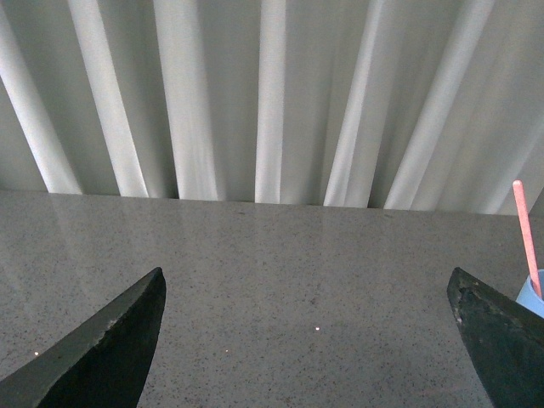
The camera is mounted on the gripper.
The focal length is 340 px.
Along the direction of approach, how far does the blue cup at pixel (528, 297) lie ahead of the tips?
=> 175 mm
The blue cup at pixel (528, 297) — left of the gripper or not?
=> no
